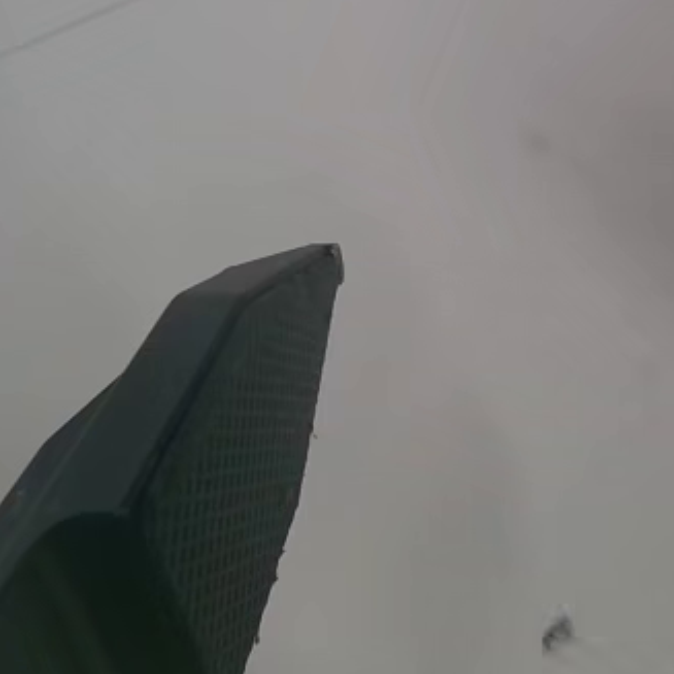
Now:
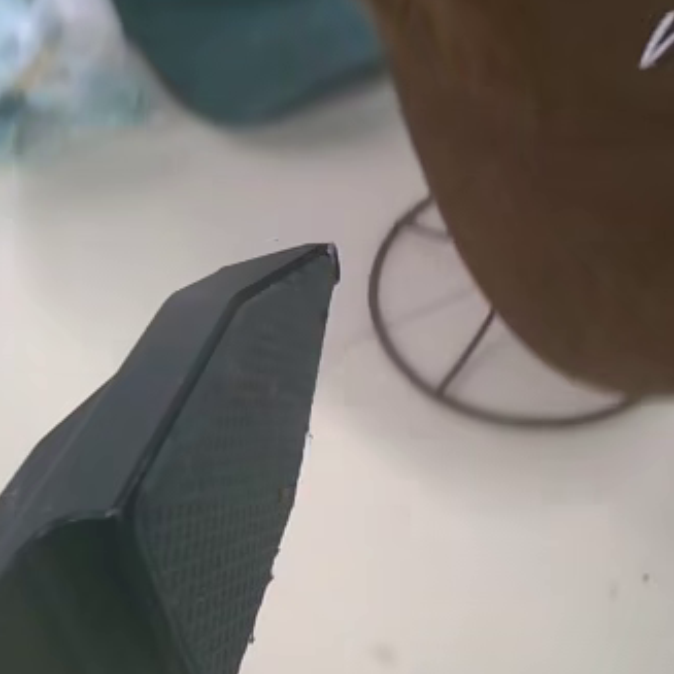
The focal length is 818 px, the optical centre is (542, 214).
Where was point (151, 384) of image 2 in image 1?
on the gripper
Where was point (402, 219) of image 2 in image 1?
out of view
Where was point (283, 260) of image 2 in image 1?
on the gripper
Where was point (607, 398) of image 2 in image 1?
out of view
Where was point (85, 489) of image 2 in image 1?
on the gripper
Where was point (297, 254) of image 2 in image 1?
on the gripper
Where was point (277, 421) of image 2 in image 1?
on the gripper
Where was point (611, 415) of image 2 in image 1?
out of view
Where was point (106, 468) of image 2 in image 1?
on the gripper
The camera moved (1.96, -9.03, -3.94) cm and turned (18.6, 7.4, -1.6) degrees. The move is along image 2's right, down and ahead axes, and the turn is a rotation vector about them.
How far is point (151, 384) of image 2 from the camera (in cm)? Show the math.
Same point in image 1: it moves with the camera, so can't triangulate
Depth ≈ 6.6 cm
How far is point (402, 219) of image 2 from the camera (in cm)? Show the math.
Same point in image 1: out of view, so can't triangulate
Depth ≈ 41.1 cm
